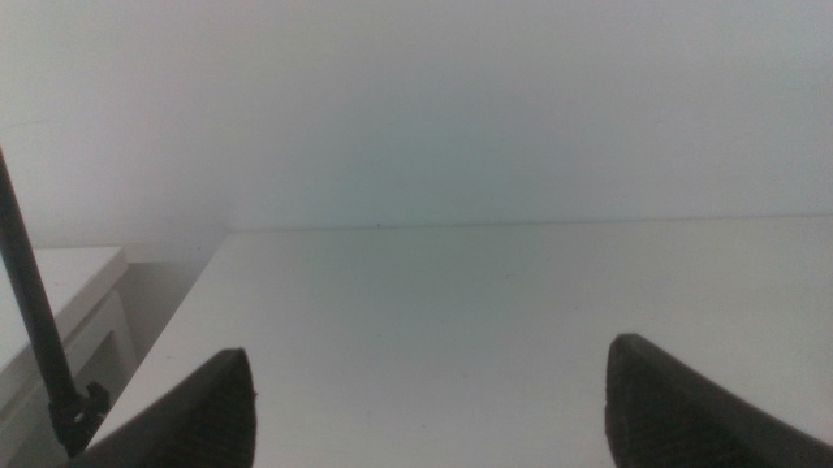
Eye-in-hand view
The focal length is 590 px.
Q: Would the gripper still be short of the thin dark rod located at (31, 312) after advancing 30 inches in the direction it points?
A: nope
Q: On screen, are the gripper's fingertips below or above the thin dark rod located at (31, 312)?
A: below
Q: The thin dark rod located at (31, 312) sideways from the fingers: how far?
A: left by 11.3 inches
